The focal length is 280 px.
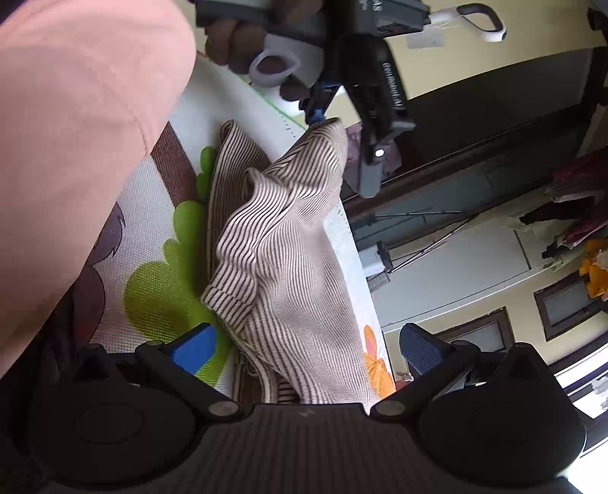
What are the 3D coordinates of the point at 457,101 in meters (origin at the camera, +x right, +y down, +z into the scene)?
(1.067, -1.127, 1.589)

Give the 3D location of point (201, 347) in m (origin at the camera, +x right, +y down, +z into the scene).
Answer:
(-0.045, 0.037, 0.109)

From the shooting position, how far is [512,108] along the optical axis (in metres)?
1.335

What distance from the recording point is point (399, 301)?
7.970ft

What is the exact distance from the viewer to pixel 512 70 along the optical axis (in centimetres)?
117.7

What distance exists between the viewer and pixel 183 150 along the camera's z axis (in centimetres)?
21.2

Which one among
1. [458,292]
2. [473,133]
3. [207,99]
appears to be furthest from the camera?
[458,292]

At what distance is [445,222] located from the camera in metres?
2.348

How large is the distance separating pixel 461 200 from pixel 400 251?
738 millimetres

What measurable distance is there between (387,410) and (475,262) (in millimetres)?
2568

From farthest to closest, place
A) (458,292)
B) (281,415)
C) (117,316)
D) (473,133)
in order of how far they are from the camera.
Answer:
(458,292) > (473,133) > (117,316) > (281,415)

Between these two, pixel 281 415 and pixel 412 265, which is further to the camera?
pixel 412 265

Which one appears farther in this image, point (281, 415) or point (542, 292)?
point (542, 292)

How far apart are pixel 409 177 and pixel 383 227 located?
81.6 centimetres

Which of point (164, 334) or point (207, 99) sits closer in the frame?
point (164, 334)

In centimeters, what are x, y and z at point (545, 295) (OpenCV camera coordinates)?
(206.2, 31.6, 179.4)

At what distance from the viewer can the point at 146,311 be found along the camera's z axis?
135 millimetres

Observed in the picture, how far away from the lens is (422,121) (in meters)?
1.928

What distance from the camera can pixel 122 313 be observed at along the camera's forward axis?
0.124m

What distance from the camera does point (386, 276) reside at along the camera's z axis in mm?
2212

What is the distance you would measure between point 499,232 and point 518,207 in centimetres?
33.3

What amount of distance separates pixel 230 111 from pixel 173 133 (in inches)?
5.54

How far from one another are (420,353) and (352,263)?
1.499ft
